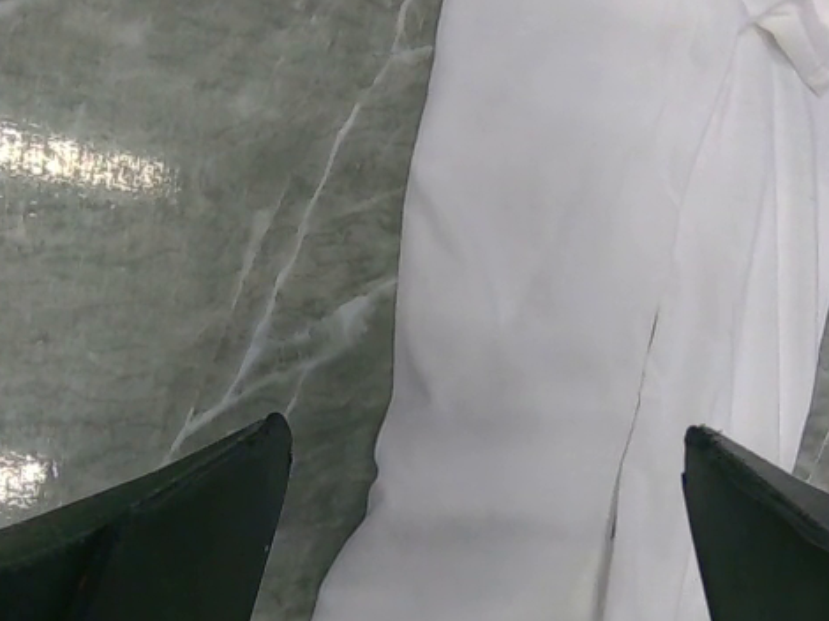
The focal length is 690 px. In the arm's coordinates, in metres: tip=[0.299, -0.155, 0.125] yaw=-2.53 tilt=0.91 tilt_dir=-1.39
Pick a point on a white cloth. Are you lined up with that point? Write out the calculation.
White cloth: at (651, 97)
Going straight down, the gripper lands at: (346, 382)
Error right in the image ≈ 0.126 m
Error up in the image ≈ 0.115 m
Image right, in the arm's axes = (cos(yaw), sin(yaw)) = (cos(-2.53), sin(-2.53)) = (-0.819, -0.574)
Image up, in the arm's axes = (-sin(yaw), cos(yaw)) = (0.574, -0.819)
Move = error right × image right + error up × image up = 0.126 × (-0.819, -0.574) + 0.115 × (0.574, -0.819) = (-0.037, -0.167) m
Target = tip + move = (0.299, -0.155) + (-0.037, -0.167) = (0.262, -0.322) m
Distance to move = √((-0.037)² + (-0.167)²) = 0.171 m
Lined up (within 0.02 m)? 0.171 ≥ 0.02, so no
